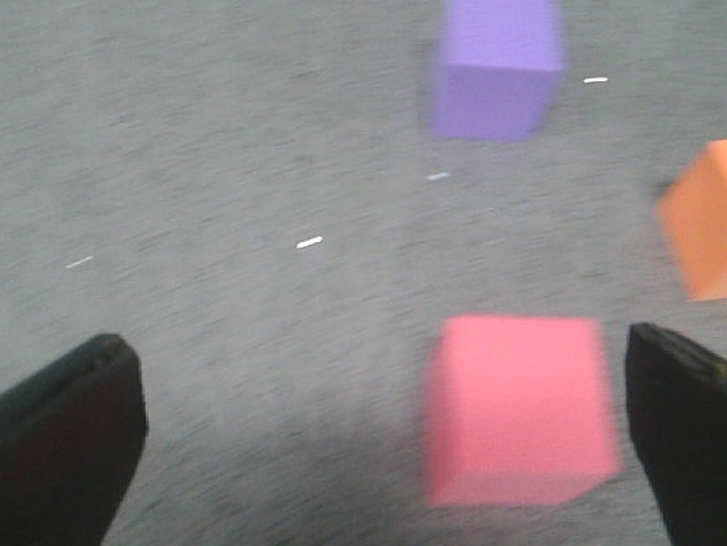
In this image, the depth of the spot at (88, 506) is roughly 8.6 cm.
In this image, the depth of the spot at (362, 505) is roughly 29.8 cm.
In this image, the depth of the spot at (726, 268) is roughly 32.9 cm.
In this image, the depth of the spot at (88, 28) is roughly 41.9 cm.
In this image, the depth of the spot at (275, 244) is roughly 35.6 cm.
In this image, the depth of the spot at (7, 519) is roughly 7.1 cm.
